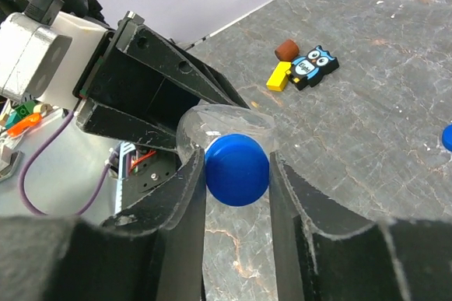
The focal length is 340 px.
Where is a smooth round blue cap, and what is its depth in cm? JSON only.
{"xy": [236, 157], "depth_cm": 14.3}
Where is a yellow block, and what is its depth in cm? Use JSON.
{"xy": [277, 82], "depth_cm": 51.2}
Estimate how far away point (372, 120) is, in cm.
41.1
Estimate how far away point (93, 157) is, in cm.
63.0
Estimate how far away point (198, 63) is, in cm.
26.6
